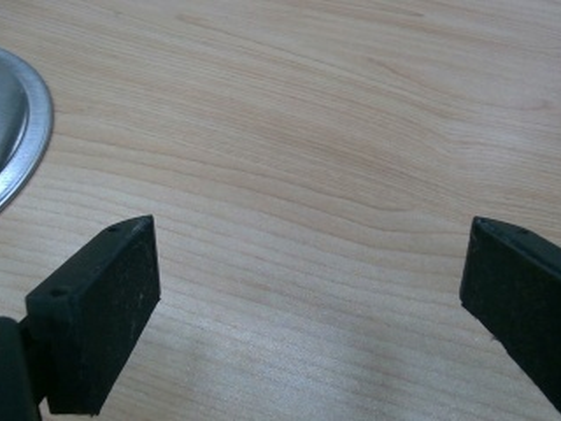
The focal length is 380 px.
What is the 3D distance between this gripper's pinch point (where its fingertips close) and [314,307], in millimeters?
35

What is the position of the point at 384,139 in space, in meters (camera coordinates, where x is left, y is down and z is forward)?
(-0.049, -0.033, 0.179)

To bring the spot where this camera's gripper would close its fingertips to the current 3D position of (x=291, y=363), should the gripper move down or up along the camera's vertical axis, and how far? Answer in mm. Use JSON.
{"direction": "down", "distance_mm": 43}

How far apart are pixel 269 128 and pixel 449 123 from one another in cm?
8.9

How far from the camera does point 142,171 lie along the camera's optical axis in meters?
0.162

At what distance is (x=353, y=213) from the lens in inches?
6.13

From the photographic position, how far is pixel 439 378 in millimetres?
123

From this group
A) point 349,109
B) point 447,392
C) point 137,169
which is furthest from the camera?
point 349,109

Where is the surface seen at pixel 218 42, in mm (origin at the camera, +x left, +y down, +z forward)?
(35, -94, 212)

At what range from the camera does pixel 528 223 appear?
0.517ft

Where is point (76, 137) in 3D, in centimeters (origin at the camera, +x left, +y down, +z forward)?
(9.2, -3.3, 17.0)

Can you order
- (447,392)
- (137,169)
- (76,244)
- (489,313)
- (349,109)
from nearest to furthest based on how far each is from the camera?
(489,313) < (447,392) < (76,244) < (137,169) < (349,109)

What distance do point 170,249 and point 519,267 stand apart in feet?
0.366

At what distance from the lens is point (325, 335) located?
129mm

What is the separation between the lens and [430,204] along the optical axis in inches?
6.31

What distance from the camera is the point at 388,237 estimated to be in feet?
0.494

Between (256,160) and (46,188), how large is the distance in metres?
0.088

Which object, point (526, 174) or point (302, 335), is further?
point (526, 174)

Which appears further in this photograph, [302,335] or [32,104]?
[32,104]

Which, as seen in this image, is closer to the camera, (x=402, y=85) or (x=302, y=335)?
(x=302, y=335)

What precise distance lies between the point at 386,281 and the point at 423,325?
0.75 inches

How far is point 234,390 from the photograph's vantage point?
0.118 metres

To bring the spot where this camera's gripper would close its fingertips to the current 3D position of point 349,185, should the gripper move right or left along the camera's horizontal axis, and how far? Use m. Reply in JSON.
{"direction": "right", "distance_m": 0.022}

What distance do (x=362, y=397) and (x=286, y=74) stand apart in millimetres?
155

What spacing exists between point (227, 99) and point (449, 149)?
4.29 inches

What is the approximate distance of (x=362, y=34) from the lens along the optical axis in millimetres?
224

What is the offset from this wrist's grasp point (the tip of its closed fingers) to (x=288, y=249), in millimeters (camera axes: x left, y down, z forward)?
(5, 9, 33)
